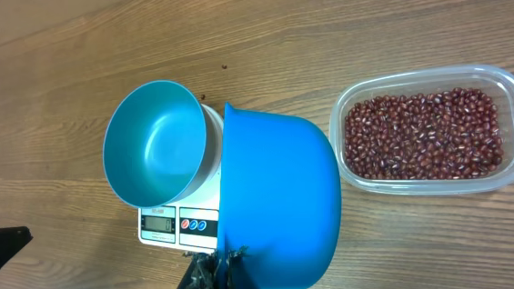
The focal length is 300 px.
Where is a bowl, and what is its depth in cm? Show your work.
Position in the image: (488, 77)
Opposite edges: (424, 70), (424, 194)
Size in pixels = 194 − 70 = 124 px
Real size ≈ 11.8 cm
Distance = focal length × real size ÷ size in pixels = 300 × 11.8 ÷ 124 = 28.5 cm
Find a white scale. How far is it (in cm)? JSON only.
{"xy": [176, 225], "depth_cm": 43.7}
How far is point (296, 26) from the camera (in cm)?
42.7
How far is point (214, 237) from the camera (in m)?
0.409
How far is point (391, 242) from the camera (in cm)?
33.1
